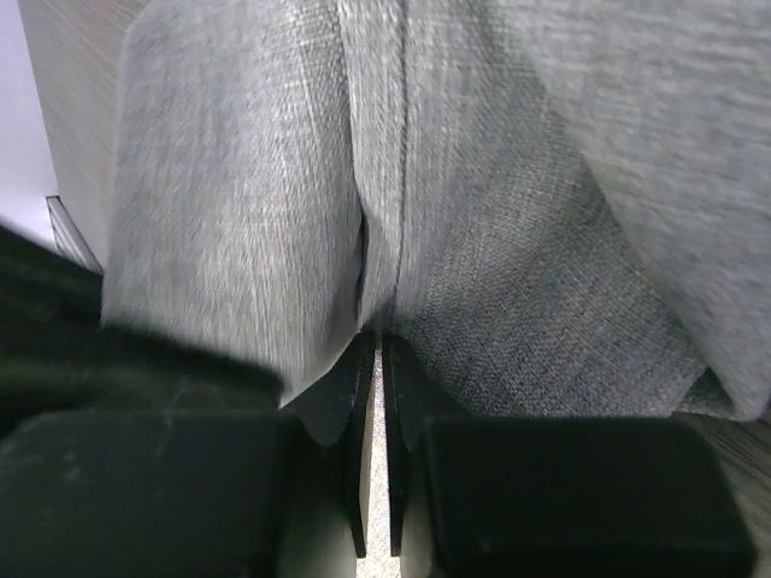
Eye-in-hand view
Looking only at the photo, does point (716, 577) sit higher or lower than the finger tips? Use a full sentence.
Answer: Point (716, 577) is lower in the photo.
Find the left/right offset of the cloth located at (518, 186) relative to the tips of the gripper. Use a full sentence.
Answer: The off-center distance of the cloth located at (518, 186) from the gripper centerline is 2.9 centimetres right.
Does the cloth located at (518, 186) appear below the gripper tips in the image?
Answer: No.
